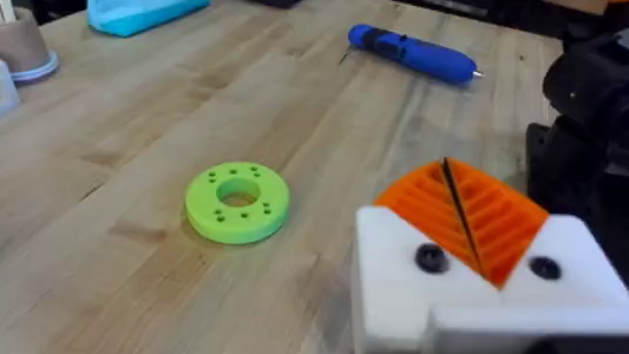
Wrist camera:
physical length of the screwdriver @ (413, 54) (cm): 21
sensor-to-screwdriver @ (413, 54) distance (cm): 63
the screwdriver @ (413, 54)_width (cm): 4
